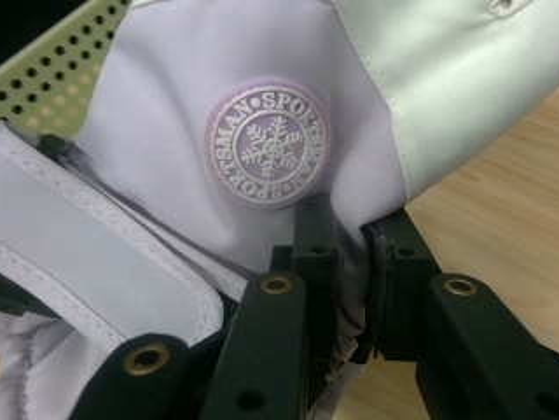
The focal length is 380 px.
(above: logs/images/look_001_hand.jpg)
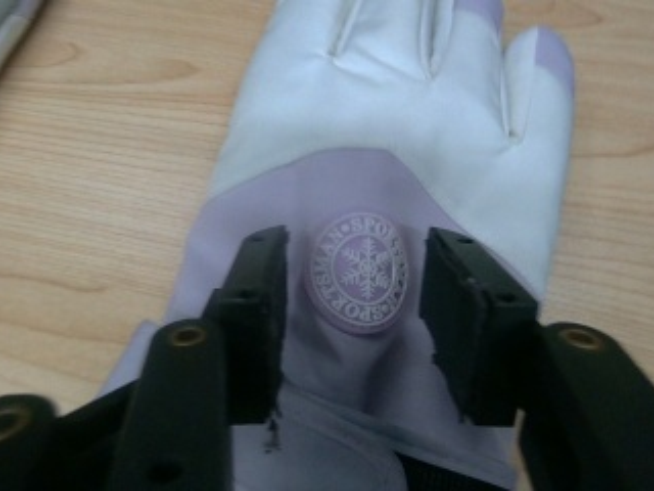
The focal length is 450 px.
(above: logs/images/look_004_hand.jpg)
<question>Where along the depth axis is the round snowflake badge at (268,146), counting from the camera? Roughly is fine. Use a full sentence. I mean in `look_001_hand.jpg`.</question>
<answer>The round snowflake badge at (268,146) appears at a camera distance of 9 cm.</answer>
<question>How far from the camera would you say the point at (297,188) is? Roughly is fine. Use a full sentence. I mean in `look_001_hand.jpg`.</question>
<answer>The depth at the point at (297,188) is 10 cm.</answer>
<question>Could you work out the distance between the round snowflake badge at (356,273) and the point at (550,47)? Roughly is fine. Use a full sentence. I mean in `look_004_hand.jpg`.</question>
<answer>The segment joining the round snowflake badge at (356,273) and the point at (550,47) has a length of 9 cm.</answer>
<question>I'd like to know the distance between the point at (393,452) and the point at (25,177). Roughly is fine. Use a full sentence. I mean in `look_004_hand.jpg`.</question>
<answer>In the real scene, the point at (393,452) and the point at (25,177) are separated by 16 cm, point to point.</answer>
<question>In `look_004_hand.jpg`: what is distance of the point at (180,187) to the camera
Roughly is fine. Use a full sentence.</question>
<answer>The camera is separated from the point at (180,187) by 16 cm.</answer>
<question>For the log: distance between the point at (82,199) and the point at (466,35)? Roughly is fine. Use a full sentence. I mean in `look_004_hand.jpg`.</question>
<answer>A straight line from the point at (82,199) to the point at (466,35) would be 14 cm long.</answer>
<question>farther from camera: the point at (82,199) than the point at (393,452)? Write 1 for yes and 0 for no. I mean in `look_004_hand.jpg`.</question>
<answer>1</answer>
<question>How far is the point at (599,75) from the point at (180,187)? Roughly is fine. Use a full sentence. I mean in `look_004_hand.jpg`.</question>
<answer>A string stretched from the point at (599,75) to the point at (180,187) would measure 17 cm.</answer>
